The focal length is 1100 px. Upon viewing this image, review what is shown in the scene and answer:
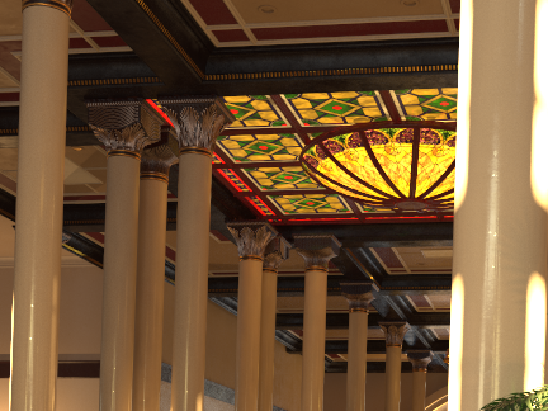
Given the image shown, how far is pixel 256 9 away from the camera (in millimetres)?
11418

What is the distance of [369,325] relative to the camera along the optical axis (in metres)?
25.7

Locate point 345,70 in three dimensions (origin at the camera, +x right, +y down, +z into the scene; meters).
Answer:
(0.71, -1.32, 11.98)

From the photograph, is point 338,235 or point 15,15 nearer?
point 15,15

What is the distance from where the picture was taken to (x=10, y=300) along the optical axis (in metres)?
22.3

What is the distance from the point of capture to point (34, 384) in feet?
28.8

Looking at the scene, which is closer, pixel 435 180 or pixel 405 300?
pixel 435 180

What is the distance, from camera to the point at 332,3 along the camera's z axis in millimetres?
11177

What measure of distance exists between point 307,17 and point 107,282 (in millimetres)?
3534

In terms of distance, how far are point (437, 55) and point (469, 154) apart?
25.6 ft

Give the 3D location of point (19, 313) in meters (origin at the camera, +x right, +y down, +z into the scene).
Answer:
(-1.96, 0.85, 8.94)

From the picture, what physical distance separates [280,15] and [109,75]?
2.16m

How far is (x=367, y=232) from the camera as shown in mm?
18265

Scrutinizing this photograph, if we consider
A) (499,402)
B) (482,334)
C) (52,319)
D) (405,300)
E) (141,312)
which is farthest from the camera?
(405,300)

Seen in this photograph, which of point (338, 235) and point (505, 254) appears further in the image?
point (338, 235)

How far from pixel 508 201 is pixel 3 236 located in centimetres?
1789

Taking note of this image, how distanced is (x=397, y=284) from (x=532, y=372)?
18.0 m

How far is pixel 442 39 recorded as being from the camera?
459 inches

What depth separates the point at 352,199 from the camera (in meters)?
16.0

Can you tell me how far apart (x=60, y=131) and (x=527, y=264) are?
608cm

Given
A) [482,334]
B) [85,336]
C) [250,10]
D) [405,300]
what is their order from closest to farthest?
[482,334] → [250,10] → [85,336] → [405,300]

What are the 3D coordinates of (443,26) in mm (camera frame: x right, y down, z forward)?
(1619, -1694, 11451)

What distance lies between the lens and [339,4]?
1119 cm
